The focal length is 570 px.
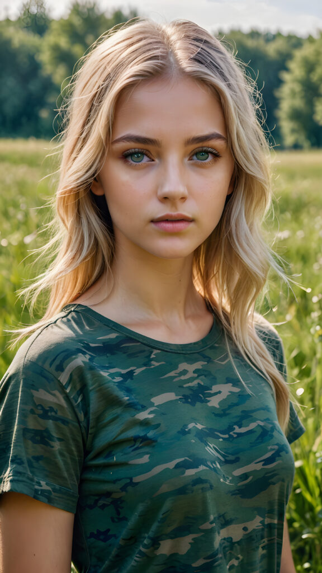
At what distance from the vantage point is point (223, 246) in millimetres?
1850

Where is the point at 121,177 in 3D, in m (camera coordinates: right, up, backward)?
(-0.10, 0.28, -1.46)

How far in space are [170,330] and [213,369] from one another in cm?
16

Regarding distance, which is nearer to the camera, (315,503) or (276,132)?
(315,503)

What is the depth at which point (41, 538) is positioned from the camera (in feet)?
4.12

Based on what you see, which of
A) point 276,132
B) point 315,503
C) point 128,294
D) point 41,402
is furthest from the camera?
point 276,132

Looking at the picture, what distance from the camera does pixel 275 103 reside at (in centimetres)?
4288

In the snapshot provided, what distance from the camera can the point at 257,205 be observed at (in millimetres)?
1802

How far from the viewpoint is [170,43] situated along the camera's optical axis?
5.11 ft

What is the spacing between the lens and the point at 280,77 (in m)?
38.1

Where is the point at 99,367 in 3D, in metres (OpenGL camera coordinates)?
(-0.15, -0.19, -1.35)

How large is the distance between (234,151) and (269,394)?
0.69 metres

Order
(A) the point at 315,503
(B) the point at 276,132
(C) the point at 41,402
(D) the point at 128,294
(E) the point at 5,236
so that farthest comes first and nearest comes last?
(B) the point at 276,132 > (E) the point at 5,236 > (A) the point at 315,503 > (D) the point at 128,294 > (C) the point at 41,402

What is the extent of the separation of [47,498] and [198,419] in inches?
15.3

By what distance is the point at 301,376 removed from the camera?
116 inches

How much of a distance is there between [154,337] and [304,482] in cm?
115

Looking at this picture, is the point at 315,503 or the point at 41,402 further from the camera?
the point at 315,503

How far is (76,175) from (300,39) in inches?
981

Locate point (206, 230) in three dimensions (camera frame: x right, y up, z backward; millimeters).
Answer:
(119, 149, -1523)

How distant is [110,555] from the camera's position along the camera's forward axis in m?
1.33

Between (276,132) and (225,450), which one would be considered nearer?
(225,450)

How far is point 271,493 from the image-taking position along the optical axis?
1431 mm

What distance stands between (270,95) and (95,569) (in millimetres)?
43948
